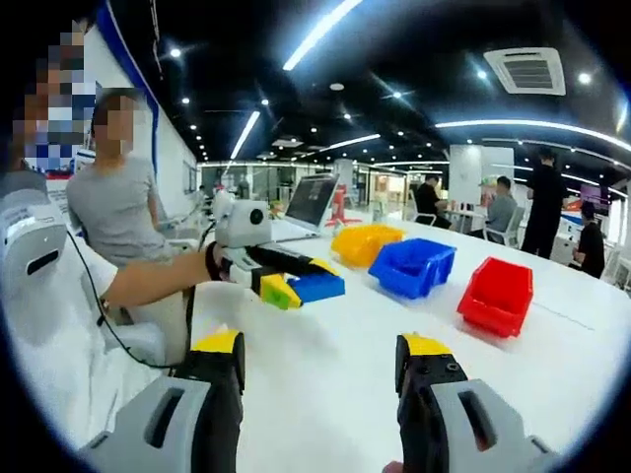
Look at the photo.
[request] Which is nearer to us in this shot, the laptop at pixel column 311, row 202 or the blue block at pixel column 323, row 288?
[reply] the blue block
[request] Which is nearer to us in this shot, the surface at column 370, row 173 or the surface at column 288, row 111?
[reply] the surface at column 288, row 111
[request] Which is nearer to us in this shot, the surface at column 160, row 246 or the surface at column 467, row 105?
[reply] the surface at column 160, row 246
